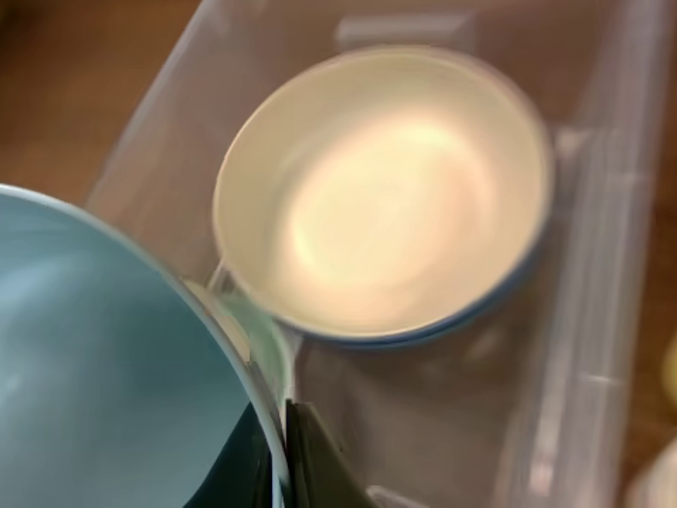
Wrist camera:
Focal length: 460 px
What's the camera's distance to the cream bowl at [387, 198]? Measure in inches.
Around 12.7 in.
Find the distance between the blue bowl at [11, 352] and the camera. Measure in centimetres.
It's about 13.2 cm away.
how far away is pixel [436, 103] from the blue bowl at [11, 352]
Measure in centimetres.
~27.9 cm
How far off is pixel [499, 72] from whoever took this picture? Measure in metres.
Its depth is about 0.399 m.
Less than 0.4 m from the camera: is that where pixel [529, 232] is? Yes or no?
Yes
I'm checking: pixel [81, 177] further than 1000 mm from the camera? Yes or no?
No
